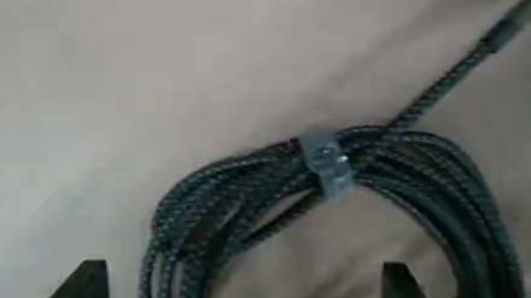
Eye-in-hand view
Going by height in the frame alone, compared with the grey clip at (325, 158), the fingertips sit lower.
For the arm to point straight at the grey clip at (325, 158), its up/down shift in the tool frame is 3.5 centimetres up.
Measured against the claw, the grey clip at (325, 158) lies right.
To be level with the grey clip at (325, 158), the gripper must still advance 1.5 centimetres.
